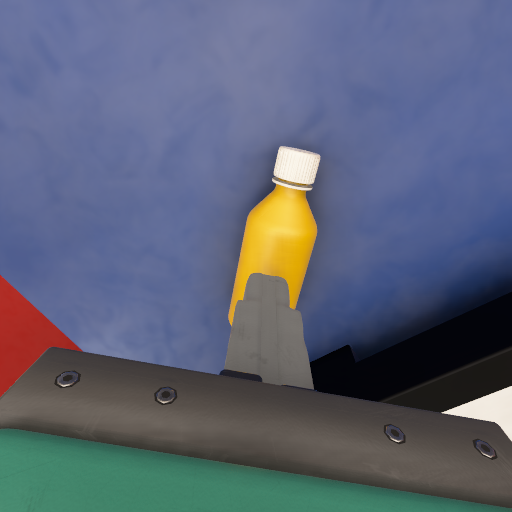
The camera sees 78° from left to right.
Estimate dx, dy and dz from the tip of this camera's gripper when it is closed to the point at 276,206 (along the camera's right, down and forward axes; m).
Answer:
(0.007, -0.046, 0.013)

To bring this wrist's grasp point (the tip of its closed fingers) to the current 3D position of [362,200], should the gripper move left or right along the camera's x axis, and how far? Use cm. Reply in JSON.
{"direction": "right", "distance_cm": 6.6}

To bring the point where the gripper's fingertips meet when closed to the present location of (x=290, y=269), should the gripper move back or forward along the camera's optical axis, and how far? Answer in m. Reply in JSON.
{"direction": "forward", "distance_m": 0.020}

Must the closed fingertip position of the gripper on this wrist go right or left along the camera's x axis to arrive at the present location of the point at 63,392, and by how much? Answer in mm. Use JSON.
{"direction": "left", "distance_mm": 43}

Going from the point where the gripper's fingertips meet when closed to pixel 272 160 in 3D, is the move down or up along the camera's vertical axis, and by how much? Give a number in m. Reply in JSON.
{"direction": "up", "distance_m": 0.079}

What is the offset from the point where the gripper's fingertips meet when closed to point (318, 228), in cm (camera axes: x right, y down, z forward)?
(3.8, -3.7, 5.3)

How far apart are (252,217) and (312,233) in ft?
0.118

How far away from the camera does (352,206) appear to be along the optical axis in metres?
0.210

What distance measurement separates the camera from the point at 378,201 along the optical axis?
20.8 cm

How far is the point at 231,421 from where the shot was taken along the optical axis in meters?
0.064

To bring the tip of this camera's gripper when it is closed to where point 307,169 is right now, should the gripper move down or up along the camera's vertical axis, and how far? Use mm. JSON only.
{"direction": "up", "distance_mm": 65}

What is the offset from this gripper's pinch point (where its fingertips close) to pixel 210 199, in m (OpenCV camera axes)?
(-0.035, -0.056, 0.048)

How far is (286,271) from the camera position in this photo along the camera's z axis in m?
0.183

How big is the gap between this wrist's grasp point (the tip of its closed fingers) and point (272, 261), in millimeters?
23

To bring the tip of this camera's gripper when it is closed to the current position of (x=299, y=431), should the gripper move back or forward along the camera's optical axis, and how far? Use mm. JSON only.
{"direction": "back", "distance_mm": 99}

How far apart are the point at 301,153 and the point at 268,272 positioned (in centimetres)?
6.8

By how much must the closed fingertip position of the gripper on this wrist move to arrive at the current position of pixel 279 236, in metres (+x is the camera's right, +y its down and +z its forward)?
(0.008, -0.029, 0.010)

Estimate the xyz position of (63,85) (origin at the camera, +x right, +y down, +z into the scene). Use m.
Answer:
(-0.115, -0.102, 0.187)

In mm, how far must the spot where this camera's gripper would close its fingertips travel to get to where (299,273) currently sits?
34

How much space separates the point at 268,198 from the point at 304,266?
0.152 feet
